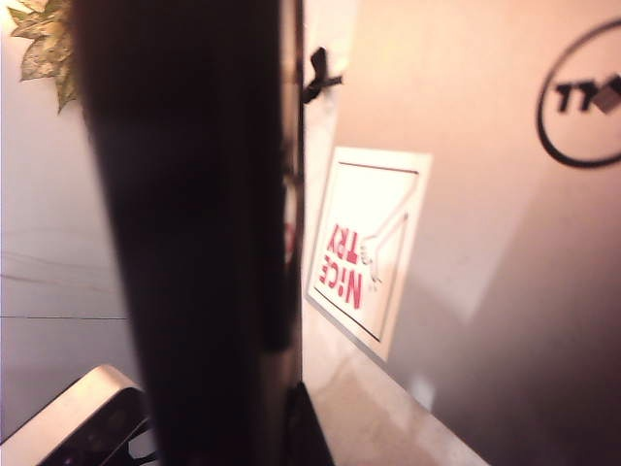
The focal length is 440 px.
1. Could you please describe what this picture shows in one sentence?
A blurry dark upright bar stands in front of a pale surface bearing a white sticker that reads "NICE TRY" and part of a round black logo, with a silvery and black object at the lower left.
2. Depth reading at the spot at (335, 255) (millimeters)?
244
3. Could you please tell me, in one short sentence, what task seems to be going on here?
It isn't clear from this photo what task is going on.
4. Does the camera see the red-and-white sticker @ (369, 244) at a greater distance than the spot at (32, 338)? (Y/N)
N.
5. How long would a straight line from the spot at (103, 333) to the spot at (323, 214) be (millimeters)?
943
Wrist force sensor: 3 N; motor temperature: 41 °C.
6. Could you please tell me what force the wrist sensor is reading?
The wrist force sensor reads 3 N.
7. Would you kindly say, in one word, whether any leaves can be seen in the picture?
Yes
